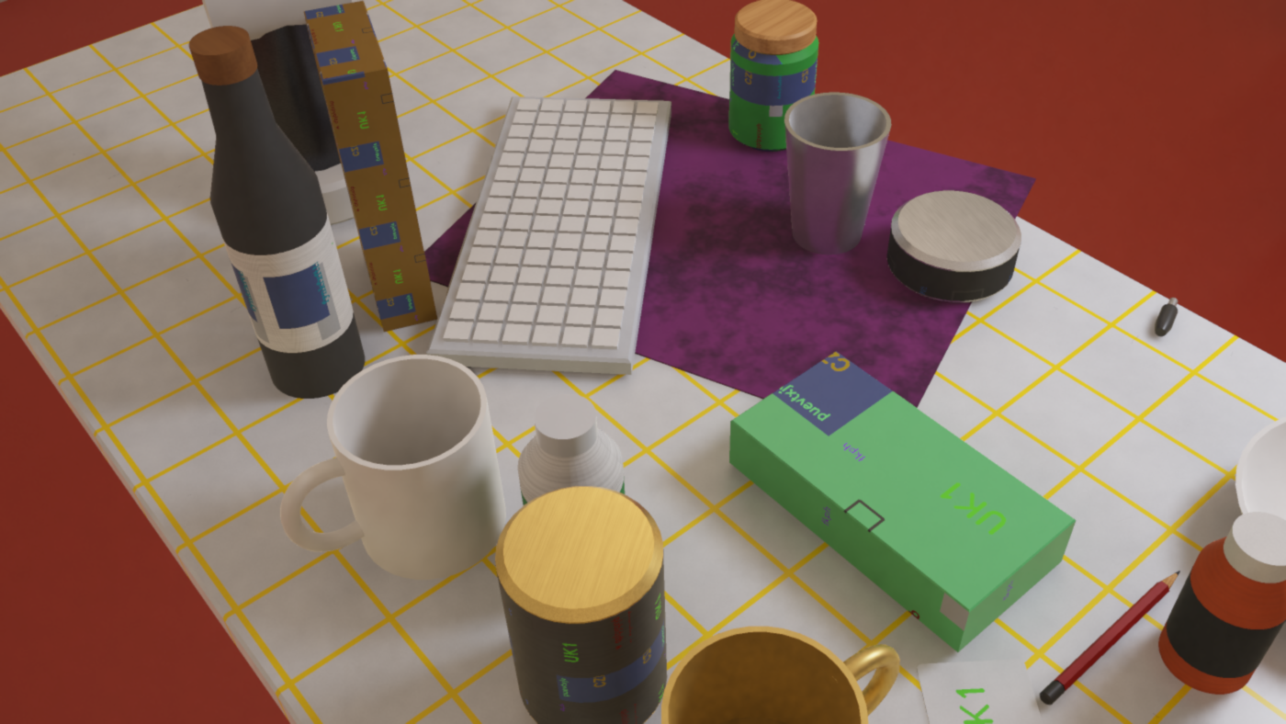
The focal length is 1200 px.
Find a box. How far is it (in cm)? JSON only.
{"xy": [372, 161], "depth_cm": 70.1}
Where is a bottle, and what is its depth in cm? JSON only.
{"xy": [275, 227], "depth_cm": 65.6}
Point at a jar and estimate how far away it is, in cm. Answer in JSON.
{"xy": [770, 70], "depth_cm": 86.8}
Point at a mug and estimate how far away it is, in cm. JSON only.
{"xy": [775, 681], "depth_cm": 55.3}
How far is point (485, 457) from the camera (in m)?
0.618
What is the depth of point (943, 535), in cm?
60.9
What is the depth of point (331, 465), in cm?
60.2
